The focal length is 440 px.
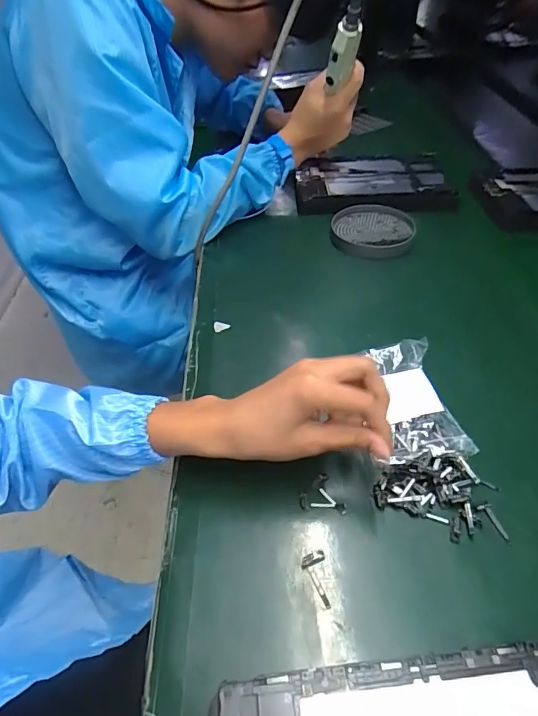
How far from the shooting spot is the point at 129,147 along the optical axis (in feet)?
1.864

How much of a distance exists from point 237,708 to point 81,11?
2.198ft

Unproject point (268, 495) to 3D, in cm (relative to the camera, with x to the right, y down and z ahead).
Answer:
(0.0, 11.0, 35.5)

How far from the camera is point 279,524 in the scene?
0.339 metres

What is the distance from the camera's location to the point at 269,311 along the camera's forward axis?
2.090 ft

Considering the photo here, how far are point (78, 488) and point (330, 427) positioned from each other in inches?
40.21

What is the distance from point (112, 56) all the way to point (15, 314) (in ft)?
4.641

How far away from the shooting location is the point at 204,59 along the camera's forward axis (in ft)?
2.446

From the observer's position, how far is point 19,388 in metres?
0.377

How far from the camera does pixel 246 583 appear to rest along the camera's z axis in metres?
0.309

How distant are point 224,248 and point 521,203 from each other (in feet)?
1.493

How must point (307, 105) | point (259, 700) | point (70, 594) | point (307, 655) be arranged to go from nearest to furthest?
point (259, 700) < point (307, 655) < point (70, 594) < point (307, 105)

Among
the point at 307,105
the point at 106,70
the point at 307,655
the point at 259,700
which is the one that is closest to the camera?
the point at 259,700

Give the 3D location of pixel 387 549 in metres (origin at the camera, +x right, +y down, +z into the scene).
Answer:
(0.088, 0.141, 0.326)

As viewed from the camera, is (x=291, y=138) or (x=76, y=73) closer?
(x=76, y=73)

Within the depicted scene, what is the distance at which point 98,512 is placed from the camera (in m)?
1.125

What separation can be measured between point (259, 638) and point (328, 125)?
647 millimetres

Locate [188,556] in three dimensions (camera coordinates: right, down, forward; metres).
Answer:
(-0.058, 0.143, 0.320)

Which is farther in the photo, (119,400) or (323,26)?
(323,26)

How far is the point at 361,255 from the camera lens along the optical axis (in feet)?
2.000

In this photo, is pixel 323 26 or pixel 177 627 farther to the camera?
pixel 323 26

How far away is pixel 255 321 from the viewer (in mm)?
637

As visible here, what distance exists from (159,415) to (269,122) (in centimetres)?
72.1
